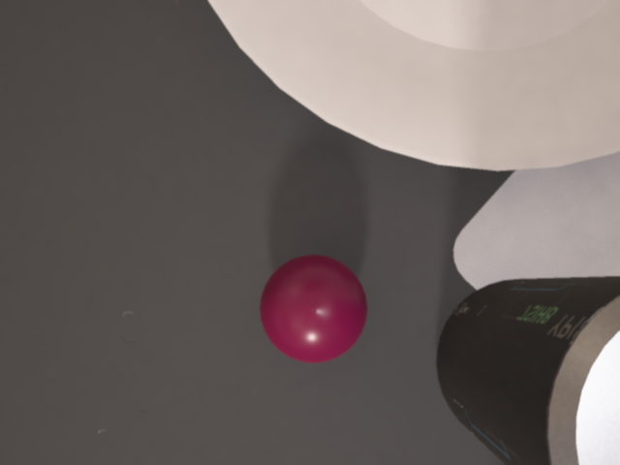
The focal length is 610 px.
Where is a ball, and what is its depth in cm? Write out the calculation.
Position in the image: (313, 308)
Edge pixels: (313, 255), (313, 362)
Apparent span = 362 - 255 = 107 px
Real span ≈ 3.8 cm
Depth = focal length · real span / apparent span = 610 · 3.8 / 107 = 21.7 cm
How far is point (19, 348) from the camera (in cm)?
24.4
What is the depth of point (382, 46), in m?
0.246
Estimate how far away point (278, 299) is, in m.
0.210
